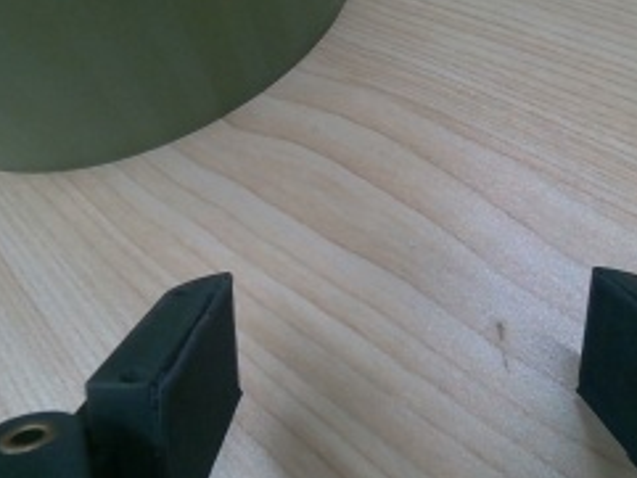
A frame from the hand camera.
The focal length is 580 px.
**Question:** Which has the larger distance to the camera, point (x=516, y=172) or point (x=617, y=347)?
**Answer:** Point (x=516, y=172)

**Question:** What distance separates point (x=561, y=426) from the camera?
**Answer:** Approx. 9.8 cm

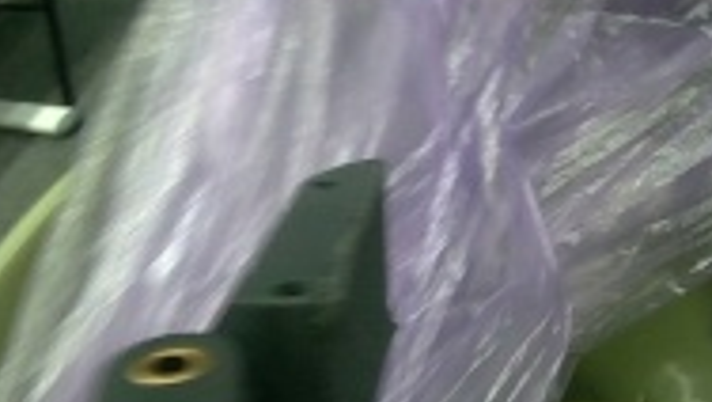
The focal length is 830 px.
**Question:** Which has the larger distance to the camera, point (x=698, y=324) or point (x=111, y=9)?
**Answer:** Point (x=111, y=9)

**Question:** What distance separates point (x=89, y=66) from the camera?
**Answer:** Approx. 200.0 cm

